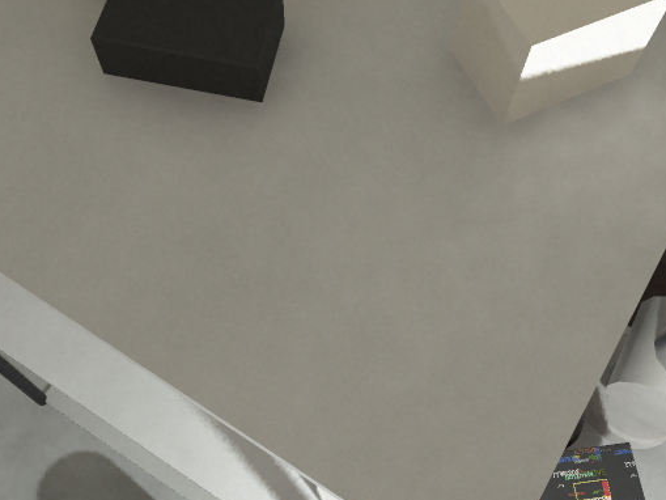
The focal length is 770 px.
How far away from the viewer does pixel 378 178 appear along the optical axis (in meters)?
0.258

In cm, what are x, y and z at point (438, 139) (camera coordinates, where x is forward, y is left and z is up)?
(26.5, -3.7, 3.8)

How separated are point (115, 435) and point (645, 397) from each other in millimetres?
552

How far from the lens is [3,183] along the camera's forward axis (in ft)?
0.832

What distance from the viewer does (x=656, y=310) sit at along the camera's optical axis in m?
0.773

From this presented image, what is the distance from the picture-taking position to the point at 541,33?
9.18 inches

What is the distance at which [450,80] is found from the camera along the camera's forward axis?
276 mm

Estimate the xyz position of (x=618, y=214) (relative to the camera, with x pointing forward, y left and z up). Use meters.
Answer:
(0.254, -0.096, 0.012)

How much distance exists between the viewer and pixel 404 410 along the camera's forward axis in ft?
0.733

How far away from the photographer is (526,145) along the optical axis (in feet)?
0.869

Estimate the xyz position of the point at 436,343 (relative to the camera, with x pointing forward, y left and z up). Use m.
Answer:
(0.233, -0.031, -0.028)

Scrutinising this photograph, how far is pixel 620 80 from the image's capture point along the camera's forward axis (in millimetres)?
278

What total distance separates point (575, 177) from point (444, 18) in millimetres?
80

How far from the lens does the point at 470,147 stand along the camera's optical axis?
0.866ft
